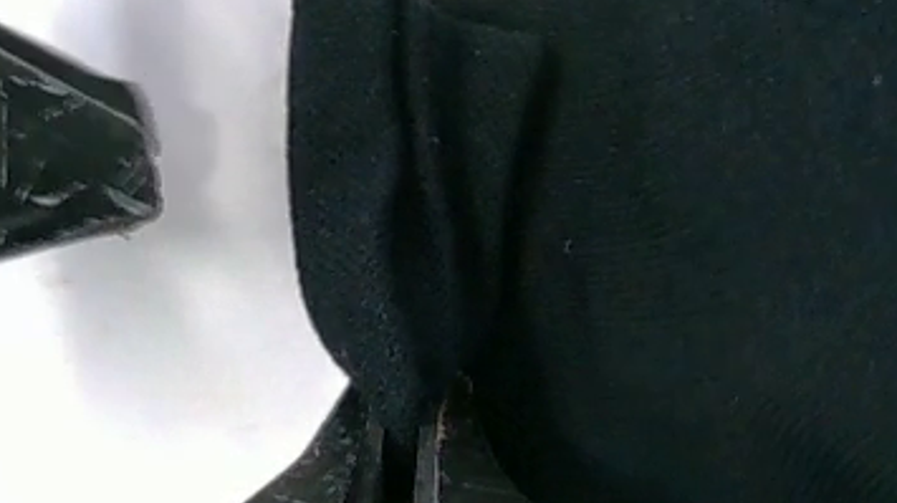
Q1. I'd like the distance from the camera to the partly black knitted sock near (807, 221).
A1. 119 mm

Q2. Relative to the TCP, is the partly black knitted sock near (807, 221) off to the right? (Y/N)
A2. Y

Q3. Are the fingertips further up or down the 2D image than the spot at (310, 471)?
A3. up

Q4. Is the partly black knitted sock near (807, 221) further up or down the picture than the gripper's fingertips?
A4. up

